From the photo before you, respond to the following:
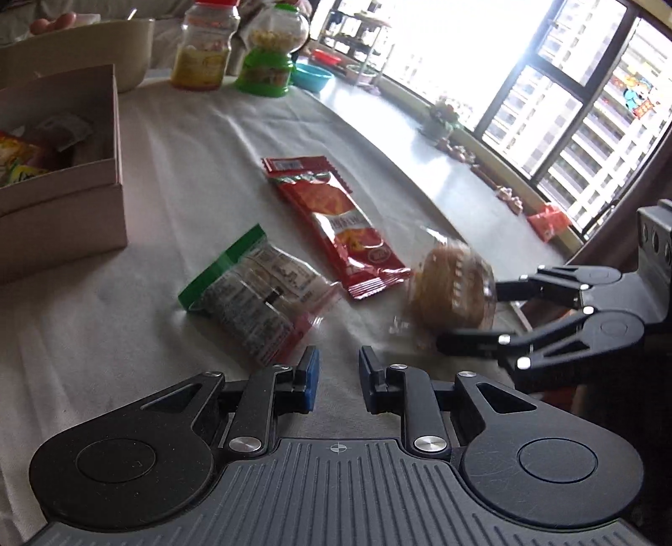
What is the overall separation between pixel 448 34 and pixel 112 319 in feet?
10.78

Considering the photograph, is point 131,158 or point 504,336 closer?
point 504,336

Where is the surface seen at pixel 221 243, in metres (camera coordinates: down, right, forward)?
(-0.024, -0.078, 0.204)

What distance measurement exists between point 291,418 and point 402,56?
345.5 centimetres

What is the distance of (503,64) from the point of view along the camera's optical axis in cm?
196.8

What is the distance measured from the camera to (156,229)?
0.19 meters

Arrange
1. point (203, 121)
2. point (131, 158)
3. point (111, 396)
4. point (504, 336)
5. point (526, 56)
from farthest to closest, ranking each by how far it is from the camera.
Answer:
point (526, 56)
point (203, 121)
point (131, 158)
point (504, 336)
point (111, 396)

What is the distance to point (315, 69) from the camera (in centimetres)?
230.4

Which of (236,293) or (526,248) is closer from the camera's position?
(236,293)

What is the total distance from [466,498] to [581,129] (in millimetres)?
2981

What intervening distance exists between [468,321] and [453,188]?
191.1 cm

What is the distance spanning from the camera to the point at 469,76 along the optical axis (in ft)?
7.36

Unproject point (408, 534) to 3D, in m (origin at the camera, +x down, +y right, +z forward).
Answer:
(0.041, 0.012, 0.037)

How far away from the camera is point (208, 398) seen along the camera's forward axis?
7.7 cm

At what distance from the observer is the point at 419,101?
8.488 feet

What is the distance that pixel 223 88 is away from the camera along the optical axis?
38.0 cm

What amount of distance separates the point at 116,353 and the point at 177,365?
36 millimetres

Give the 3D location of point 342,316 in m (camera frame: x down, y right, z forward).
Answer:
(0.025, 0.004, 0.200)

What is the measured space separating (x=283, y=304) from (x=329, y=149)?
247 mm

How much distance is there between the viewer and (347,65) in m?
2.91

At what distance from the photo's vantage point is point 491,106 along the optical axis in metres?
2.21

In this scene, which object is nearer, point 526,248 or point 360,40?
point 526,248

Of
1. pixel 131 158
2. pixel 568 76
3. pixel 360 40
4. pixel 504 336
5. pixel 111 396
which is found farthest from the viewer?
pixel 360 40
